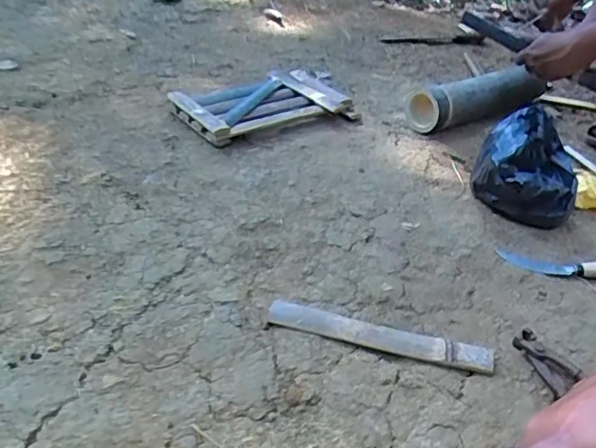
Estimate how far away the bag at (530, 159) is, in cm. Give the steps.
Edges: (533, 104), (533, 227)
Actual size ≈ 20.6 cm
Size in pixels = 227 − 104 = 123 px
Focal length ≈ 550 px
Distance from the camera = focal length × actual size ÷ size in pixels = 550 × 20.6 ÷ 123 = 92.1 cm
